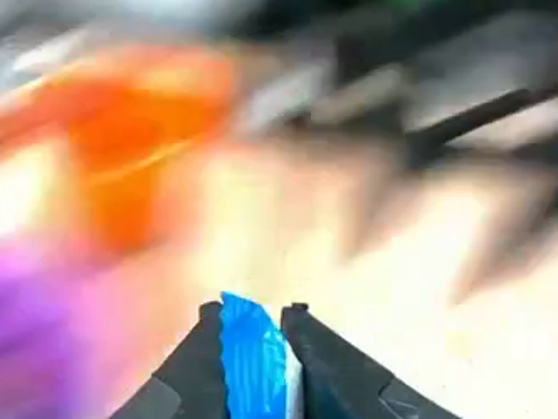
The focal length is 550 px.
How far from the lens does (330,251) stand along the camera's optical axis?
58.8cm

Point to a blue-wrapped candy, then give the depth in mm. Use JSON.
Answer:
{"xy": [252, 408], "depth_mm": 72}

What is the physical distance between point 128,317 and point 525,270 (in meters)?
0.429

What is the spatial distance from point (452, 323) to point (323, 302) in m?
0.125

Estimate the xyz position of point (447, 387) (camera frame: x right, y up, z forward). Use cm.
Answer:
(14.3, -15.4, 48.2)

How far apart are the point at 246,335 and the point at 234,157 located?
0.612m

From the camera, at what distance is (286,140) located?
28.88 inches

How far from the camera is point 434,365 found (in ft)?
1.635

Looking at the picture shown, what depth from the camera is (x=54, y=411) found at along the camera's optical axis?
34.8 centimetres

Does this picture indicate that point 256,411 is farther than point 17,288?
No

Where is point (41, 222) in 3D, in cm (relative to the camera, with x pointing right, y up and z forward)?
(-24.3, -1.3, 53.1)

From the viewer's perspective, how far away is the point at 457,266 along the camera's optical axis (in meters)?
0.607

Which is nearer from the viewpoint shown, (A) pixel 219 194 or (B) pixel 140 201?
(B) pixel 140 201

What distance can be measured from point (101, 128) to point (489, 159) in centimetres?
52.2

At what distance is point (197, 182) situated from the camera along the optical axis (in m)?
0.634

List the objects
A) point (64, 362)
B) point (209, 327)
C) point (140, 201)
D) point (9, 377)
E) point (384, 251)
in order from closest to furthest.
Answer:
point (209, 327) < point (64, 362) < point (9, 377) < point (140, 201) < point (384, 251)

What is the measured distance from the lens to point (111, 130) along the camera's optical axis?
542 millimetres

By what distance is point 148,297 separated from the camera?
490 millimetres
